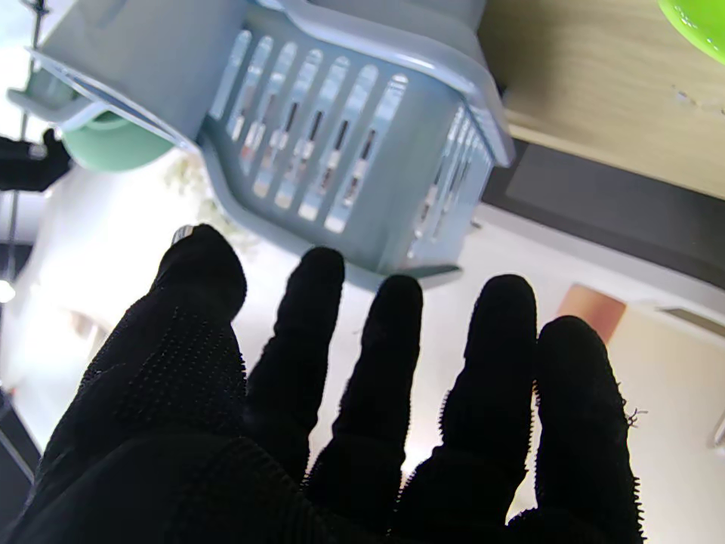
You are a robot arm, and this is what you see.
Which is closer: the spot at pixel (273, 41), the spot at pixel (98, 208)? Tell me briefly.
The spot at pixel (273, 41) is nearer the lens.
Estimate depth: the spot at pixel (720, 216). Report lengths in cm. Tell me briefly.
Estimated at 49.4 cm.
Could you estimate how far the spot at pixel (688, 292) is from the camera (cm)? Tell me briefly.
Looks like 50.4 cm.
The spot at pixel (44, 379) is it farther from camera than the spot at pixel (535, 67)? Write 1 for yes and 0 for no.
1
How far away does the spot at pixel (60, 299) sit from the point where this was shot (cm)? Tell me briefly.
About 111.2 cm from the camera.
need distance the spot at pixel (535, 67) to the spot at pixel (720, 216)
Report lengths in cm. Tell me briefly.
My estimate is 32.4 cm.
